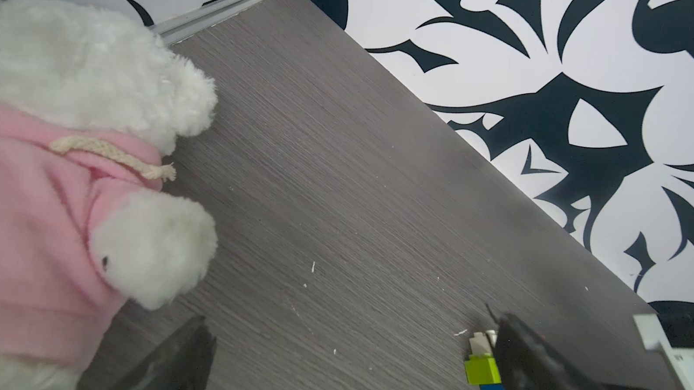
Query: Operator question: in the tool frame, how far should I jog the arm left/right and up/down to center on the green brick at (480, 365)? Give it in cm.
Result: right 13.5 cm; down 21.4 cm
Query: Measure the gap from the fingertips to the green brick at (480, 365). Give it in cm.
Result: ~27.9 cm
